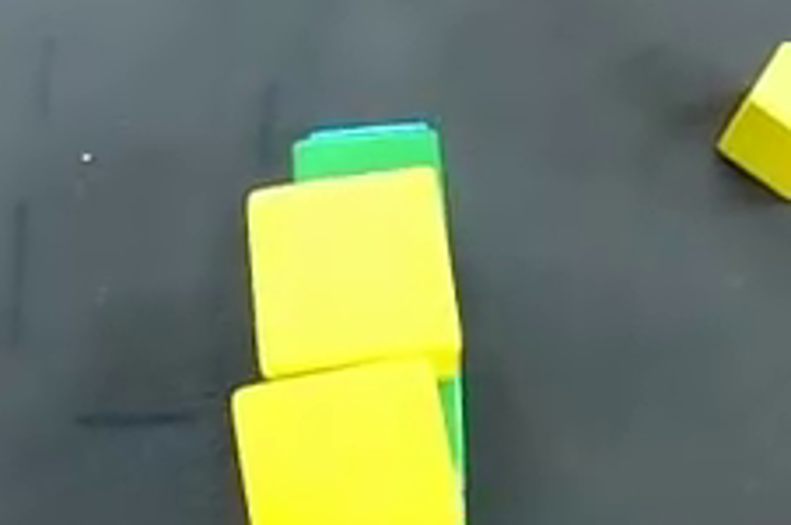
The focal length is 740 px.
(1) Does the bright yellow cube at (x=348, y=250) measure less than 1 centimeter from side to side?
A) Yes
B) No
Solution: B
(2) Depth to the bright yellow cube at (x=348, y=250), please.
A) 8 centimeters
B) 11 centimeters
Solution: B
